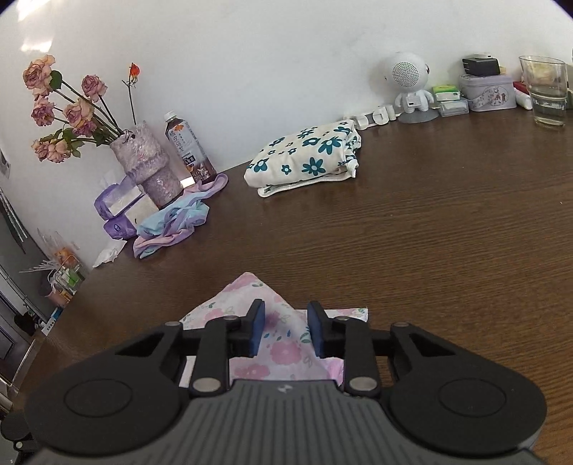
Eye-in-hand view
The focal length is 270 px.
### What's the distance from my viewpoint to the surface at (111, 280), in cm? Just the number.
46.8

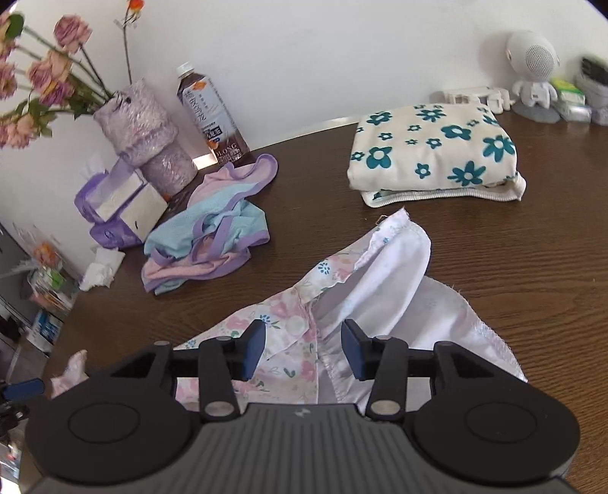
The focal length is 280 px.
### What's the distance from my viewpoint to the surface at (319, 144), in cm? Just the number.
41.4

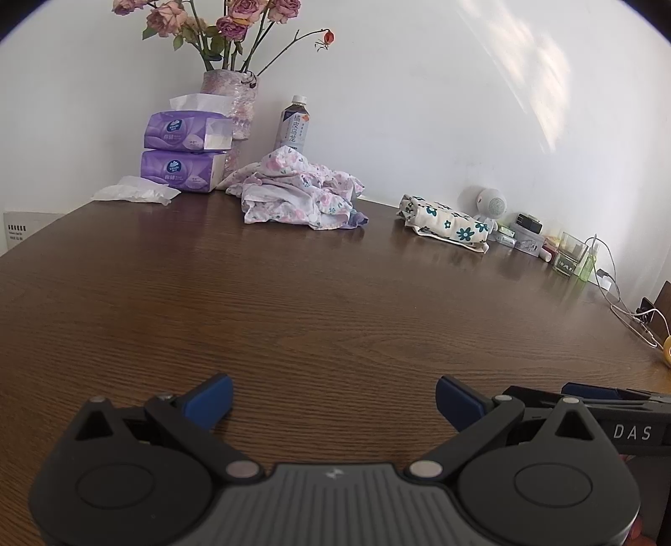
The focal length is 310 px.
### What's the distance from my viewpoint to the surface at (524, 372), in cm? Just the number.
23.5

